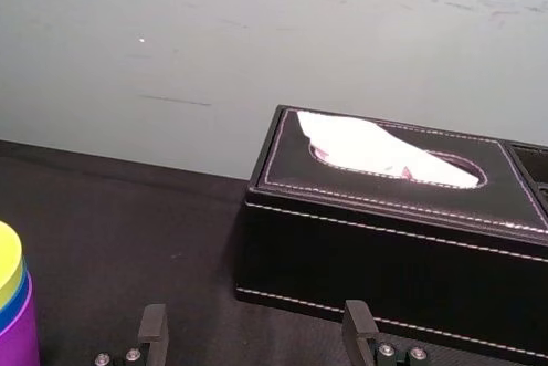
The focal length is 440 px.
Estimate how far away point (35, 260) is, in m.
0.324
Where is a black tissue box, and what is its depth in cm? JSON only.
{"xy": [470, 269], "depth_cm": 24.4}
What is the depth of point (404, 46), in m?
0.566
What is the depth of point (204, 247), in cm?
34.8
